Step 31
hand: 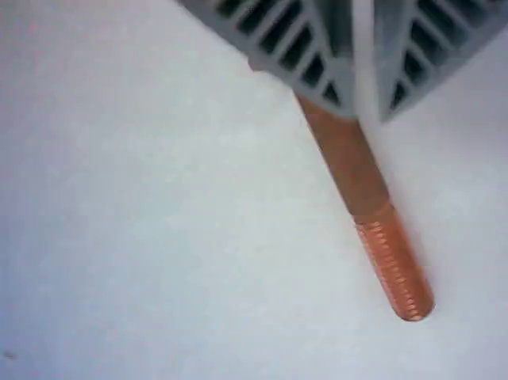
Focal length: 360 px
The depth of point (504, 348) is 0.158 m.
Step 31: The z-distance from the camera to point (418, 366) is 0.158 m.
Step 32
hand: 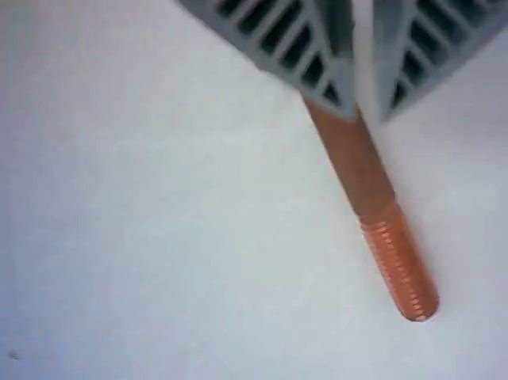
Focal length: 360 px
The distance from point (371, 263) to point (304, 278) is 0.033 m.
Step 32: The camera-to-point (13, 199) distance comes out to 0.167 m.
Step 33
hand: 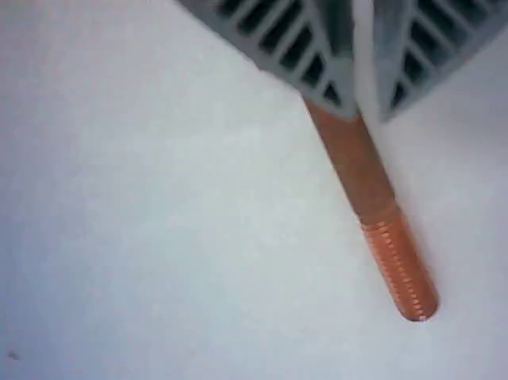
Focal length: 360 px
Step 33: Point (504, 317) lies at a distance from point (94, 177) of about 0.199 m.
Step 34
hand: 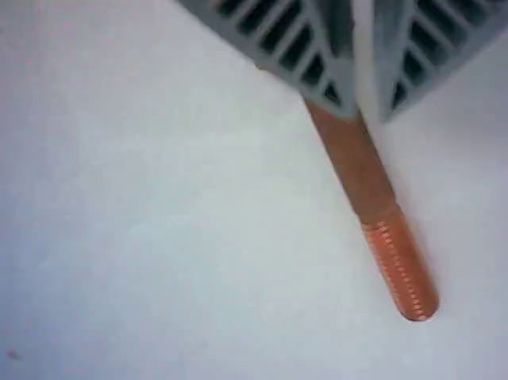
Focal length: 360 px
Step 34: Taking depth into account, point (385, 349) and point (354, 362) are 0.014 m apart.
